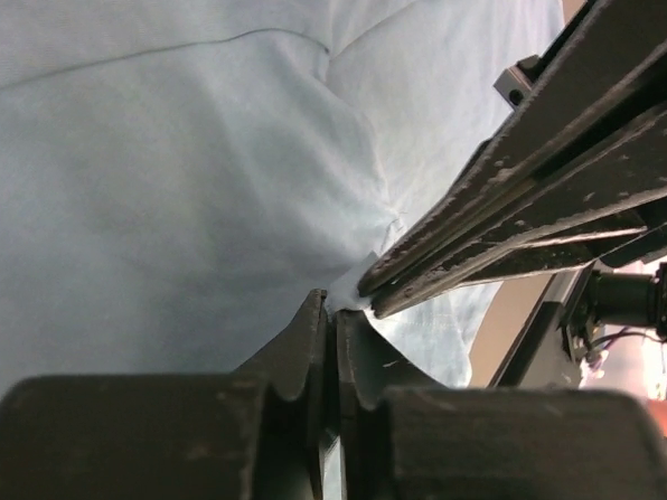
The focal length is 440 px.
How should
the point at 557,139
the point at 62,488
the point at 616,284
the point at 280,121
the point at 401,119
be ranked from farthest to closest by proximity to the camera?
the point at 616,284 > the point at 401,119 > the point at 280,121 > the point at 557,139 > the point at 62,488

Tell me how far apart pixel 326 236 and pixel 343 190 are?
0.023 metres

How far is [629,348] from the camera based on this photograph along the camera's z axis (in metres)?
0.667

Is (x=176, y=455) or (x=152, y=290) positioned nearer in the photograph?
(x=176, y=455)

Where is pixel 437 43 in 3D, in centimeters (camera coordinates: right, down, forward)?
(6.6, -13.3, 27.8)

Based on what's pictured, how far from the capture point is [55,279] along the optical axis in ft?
0.413

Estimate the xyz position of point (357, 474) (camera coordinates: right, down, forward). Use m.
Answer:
(0.003, 0.031, 0.060)

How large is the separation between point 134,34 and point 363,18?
0.125 metres

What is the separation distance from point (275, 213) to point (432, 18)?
0.596 feet

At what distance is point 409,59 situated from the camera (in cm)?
25.6

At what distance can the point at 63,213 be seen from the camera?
127mm

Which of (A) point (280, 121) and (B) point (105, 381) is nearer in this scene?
(B) point (105, 381)

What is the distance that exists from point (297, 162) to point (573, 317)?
0.415 m

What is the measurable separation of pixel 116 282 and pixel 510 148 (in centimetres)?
12.1

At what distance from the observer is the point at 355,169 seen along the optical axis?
0.208 meters

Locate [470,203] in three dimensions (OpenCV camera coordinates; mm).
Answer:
(33, -11, 105)

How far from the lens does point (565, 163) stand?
102mm

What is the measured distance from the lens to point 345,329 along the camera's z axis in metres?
0.108

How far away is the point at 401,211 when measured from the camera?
0.828 feet

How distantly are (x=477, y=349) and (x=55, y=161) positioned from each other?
301mm

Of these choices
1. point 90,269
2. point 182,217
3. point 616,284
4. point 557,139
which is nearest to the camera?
point 557,139

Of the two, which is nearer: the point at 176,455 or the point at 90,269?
the point at 176,455

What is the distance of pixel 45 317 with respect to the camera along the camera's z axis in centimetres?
12.4
